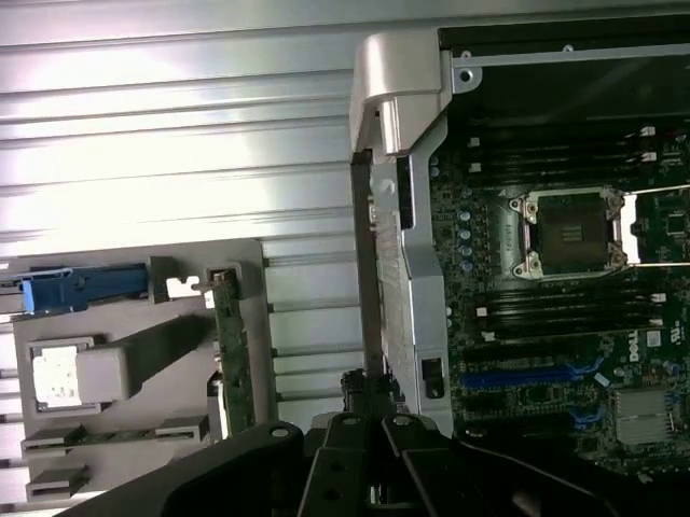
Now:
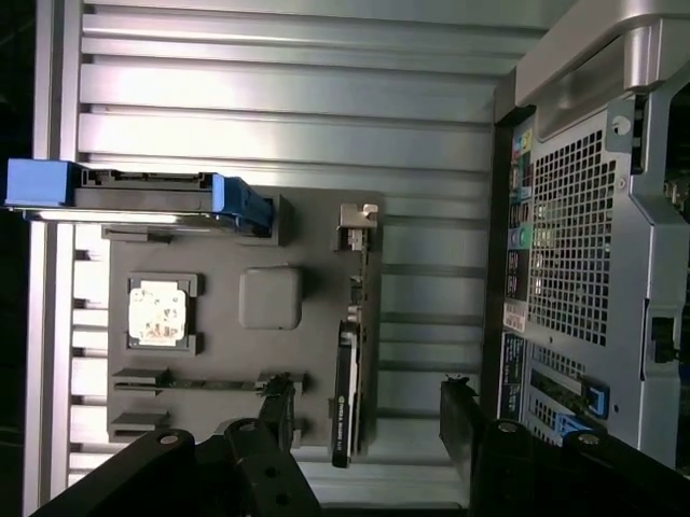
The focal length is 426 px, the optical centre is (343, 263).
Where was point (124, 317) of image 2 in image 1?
[30, 384]
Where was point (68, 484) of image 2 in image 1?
out of view
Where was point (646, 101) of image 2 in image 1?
[408, 162]
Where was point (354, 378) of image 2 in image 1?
[224, 423]
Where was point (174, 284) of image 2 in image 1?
[73, 348]
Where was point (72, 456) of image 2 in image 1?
[5, 515]
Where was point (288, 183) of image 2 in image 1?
[171, 240]
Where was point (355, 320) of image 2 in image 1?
[219, 370]
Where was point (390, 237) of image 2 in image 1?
[274, 278]
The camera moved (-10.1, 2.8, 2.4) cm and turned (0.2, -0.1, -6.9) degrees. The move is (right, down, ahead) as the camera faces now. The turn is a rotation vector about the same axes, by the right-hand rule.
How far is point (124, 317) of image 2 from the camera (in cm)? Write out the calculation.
In image 1: (30, 384)
Lens distortion: small
Corrected for the turn = (30, 384) rotated by (-0.2, 0.1, 6.9) degrees = (19, 347)
Shift in x = 19 - 124 = -105 px
Pixels from centre = 19 - 343 = -324 px
Depth = (focal length * move right - pixels from centre * move ahead) / shift = (426 * (-10.1) - (-324) * 2.4) / (-105) = (-4302.6 - (-777.6)) / (-105) = -3525 / (-105) = 33.6 cm
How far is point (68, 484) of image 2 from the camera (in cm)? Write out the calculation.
In image 1: out of view, so can't triangulate
Depth by eye ~ 35.1 cm
